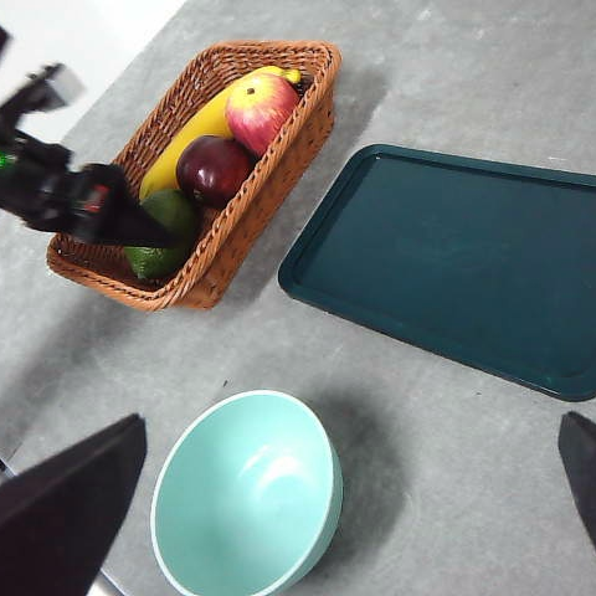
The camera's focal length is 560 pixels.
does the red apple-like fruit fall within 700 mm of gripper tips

Yep.

